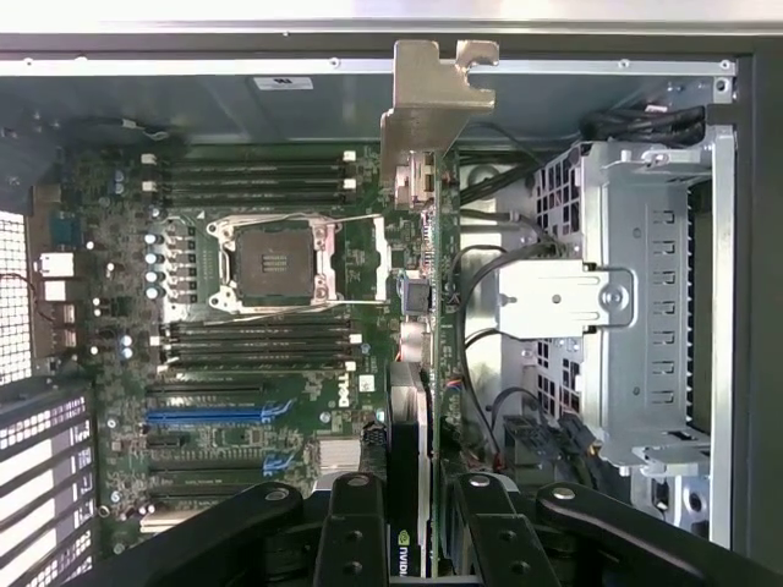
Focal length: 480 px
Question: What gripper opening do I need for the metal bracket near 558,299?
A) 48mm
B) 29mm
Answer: A

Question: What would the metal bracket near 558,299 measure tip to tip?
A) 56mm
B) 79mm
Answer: B

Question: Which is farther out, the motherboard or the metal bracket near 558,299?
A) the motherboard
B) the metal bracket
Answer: A

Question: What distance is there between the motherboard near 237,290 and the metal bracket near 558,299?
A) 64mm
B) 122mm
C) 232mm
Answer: C

